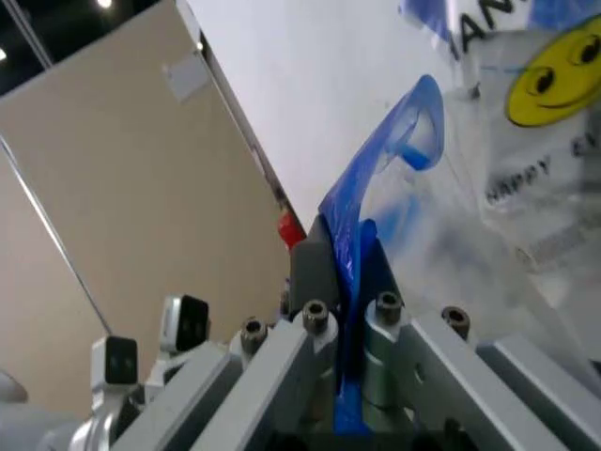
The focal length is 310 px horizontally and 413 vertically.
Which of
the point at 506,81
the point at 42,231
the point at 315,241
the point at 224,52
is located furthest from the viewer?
the point at 42,231

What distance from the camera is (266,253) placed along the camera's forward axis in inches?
96.12

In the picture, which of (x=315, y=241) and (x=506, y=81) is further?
(x=506, y=81)

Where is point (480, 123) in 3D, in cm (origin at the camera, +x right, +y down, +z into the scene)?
(22.0, -9.2, 36.1)

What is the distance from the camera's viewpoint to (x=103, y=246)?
205.7 centimetres

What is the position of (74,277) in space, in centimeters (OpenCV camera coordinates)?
(-147.0, 25.8, 200.5)

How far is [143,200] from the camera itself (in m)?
2.15

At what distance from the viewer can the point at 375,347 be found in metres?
0.09

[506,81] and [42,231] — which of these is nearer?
[506,81]

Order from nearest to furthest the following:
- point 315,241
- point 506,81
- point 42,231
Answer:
point 315,241 < point 506,81 < point 42,231

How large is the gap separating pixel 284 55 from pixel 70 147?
6.461 ft

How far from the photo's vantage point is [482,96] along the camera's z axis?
34.9 centimetres

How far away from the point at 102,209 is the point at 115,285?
1.292 feet

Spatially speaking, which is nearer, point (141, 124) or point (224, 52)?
point (224, 52)

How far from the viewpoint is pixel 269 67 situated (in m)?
0.79

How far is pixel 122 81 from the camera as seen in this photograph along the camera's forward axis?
2146 mm

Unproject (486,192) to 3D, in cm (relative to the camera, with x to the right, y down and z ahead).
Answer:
(23.8, -3.1, 37.7)

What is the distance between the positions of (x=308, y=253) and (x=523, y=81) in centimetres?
33.2

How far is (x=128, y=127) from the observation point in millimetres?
2139

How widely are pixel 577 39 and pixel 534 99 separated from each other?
0.157 feet

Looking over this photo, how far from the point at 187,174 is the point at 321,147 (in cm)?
173.9

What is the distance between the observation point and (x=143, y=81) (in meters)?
2.19

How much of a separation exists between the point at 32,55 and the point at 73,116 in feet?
8.76
